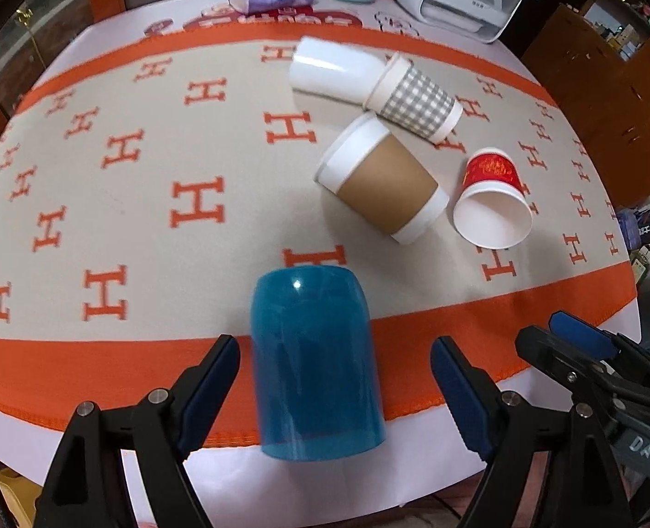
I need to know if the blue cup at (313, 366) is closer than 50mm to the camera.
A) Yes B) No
B
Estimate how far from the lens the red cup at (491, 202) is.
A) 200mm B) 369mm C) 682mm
A
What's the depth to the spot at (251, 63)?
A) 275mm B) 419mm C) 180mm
A
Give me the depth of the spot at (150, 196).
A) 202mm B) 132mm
A
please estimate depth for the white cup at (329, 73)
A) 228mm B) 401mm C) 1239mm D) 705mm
A
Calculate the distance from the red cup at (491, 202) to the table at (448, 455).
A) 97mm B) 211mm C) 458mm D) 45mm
B
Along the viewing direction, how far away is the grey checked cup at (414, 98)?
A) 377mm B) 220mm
B
